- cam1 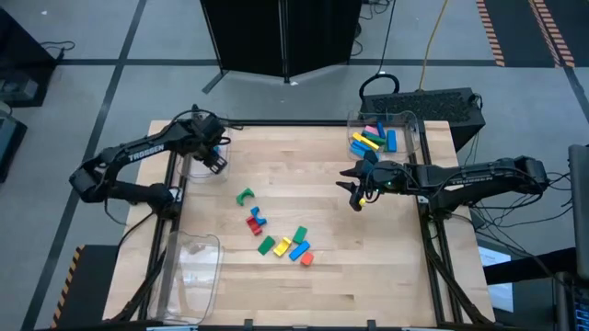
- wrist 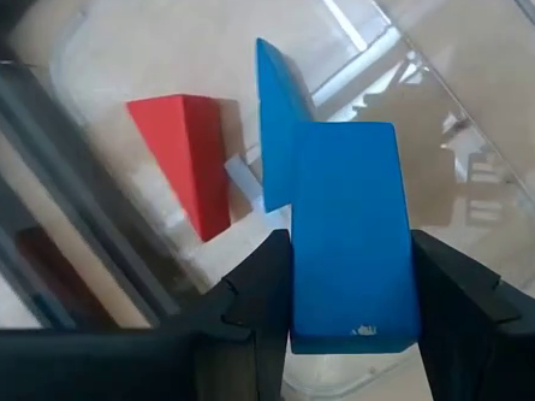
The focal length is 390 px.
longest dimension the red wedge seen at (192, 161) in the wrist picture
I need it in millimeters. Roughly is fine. 58 millimetres
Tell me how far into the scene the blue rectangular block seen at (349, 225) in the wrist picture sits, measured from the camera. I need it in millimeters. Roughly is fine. 93 millimetres
